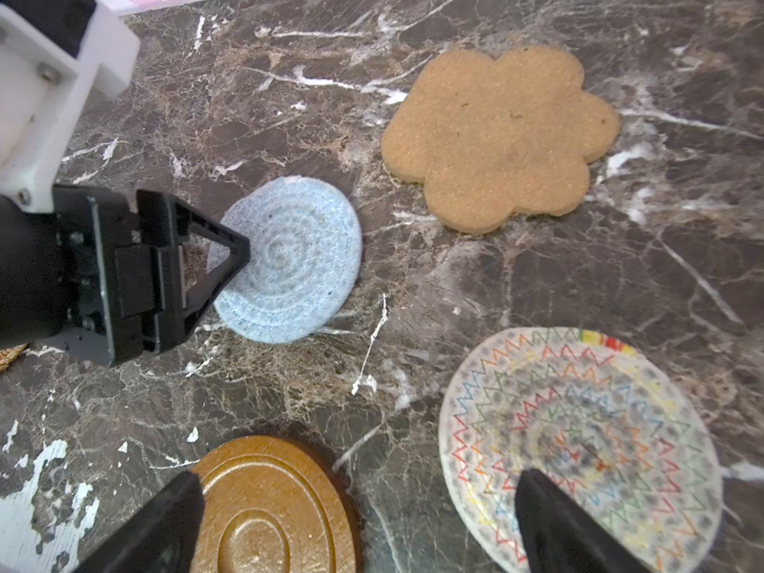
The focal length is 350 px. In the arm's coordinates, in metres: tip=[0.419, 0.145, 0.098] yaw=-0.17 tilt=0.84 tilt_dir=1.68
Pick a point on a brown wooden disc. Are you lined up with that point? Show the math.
Brown wooden disc: pixel (271, 523)
Spot straight below the gripper: (404, 456)
Gap right in the picture: about -0.069 m
Gap up in the picture: about -0.030 m
Picture right, in the arm's axes = (cos(yaw), sin(yaw)) = (cos(-0.17), sin(-0.17)) = (0.986, -0.169)
Picture up, in the arm's axes = (-sin(yaw), cos(yaw)) = (0.169, 0.986)
Move = gap right * picture right + gap up * picture up = -0.069 * (0.986, -0.169) + (-0.030) * (0.169, 0.986) = (-0.073, -0.018) m
Target = tip + move = (0.419, 0.145) + (-0.073, -0.018) = (0.346, 0.127) m
Length of the move = sqrt((-0.073)^2 + (-0.018)^2) = 0.075 m
Lined up (within 0.02 m)? 0.075 >= 0.02, so no
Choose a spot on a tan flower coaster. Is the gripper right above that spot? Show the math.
Tan flower coaster: pixel (502, 136)
Spot straight below the gripper: (404, 456)
Gap right in the picture: about 0.066 m
Gap up in the picture: about 0.159 m
Picture right, in the arm's axes = (cos(yaw), sin(yaw)) = (cos(-0.17), sin(-0.17)) = (0.986, -0.169)
Picture up, in the arm's axes = (-sin(yaw), cos(yaw)) = (0.169, 0.986)
Move = gap right * picture right + gap up * picture up = 0.066 * (0.986, -0.169) + 0.159 * (0.169, 0.986) = (0.092, 0.146) m
Target = tip + move = (0.419, 0.145) + (0.092, 0.146) = (0.511, 0.291) m
Length of the move = sqrt(0.092^2 + 0.146^2) = 0.173 m
Lined up (within 0.02 m)? 0.173 >= 0.02, so no
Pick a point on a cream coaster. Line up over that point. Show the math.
Cream coaster: pixel (577, 410)
Spot straight below the gripper: (404, 456)
Gap right in the picture: about 0.079 m
Gap up in the picture: about 0.020 m
Picture right, in the arm's axes = (cos(yaw), sin(yaw)) = (cos(-0.17), sin(-0.17)) = (0.986, -0.169)
Picture up, in the arm's axes = (-sin(yaw), cos(yaw)) = (0.169, 0.986)
Move = gap right * picture right + gap up * picture up = 0.079 * (0.986, -0.169) + 0.020 * (0.169, 0.986) = (0.081, 0.006) m
Target = tip + move = (0.419, 0.145) + (0.081, 0.006) = (0.500, 0.151) m
Length of the move = sqrt(0.081^2 + 0.006^2) = 0.081 m
Lined up to begin with (within 0.02 m)? 0.081 >= 0.02, so no
